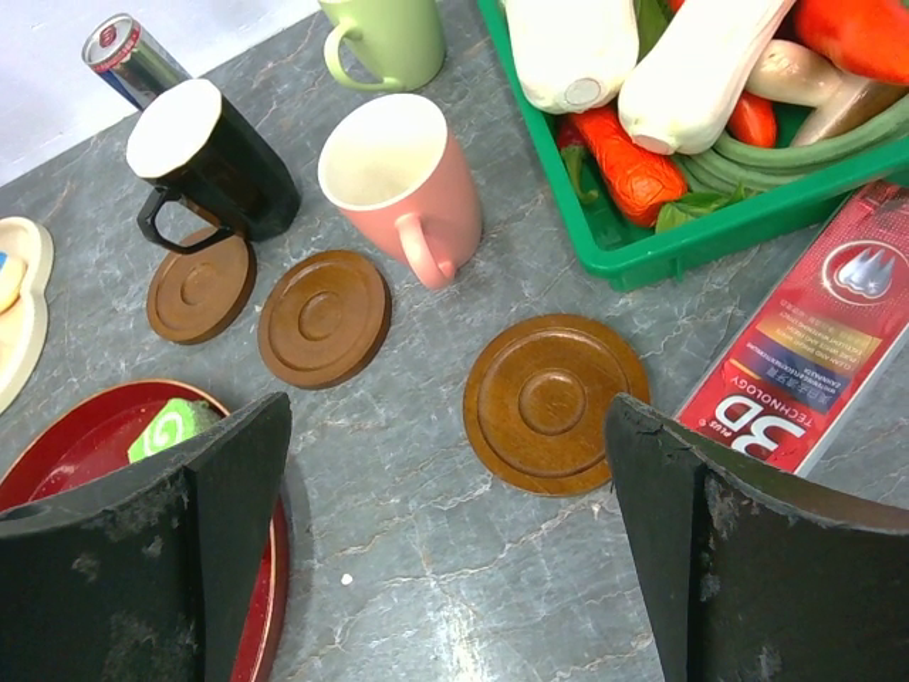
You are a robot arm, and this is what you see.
<question>If the pink mug at pixel (392, 164) were nudged slightly to the right in the image, would the gap between it and the black mug at pixel (203, 159) in the photo shrink? Return JSON.</question>
<answer>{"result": "no"}</answer>
<question>If I put my fingers on the left side of the pink mug at pixel (392, 164), from the camera's view, are they between the pink mug at pixel (392, 164) and the black mug at pixel (203, 159)? Return JSON.</question>
<answer>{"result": "yes"}</answer>
